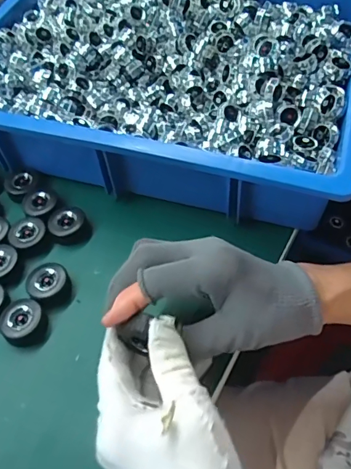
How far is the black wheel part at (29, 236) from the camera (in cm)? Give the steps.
Opposite edges: (7, 236), (51, 236)
Real span ≈ 4.4 cm
Span in pixels = 51 - 7 = 44 px
Focal length ≈ 460 px
Distance = focal length · real span / span in pixels = 460 · 4.4 / 44 = 46.0 cm
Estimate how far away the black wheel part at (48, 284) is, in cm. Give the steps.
Opposite edges: (25, 285), (71, 285)
Real span ≈ 4.3 cm
Span in pixels = 71 - 25 = 46 px
Distance = focal length · real span / span in pixels = 460 · 4.3 / 46 = 43.0 cm
